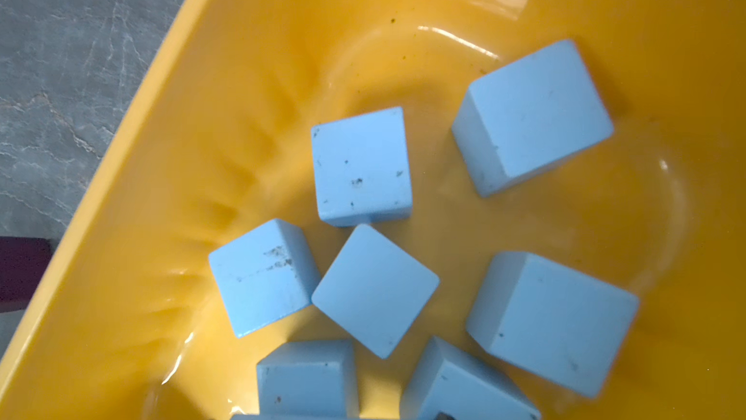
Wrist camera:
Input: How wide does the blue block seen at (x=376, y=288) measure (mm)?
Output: Looks like 30 mm.
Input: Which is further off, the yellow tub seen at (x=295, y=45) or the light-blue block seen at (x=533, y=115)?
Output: The more distant is the yellow tub.
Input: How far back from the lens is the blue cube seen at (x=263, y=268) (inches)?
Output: Maybe 4.3 in.
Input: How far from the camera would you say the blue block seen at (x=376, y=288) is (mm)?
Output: Around 100 mm.
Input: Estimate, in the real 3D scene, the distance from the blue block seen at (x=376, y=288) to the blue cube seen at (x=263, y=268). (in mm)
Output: Best guess: 38 mm.
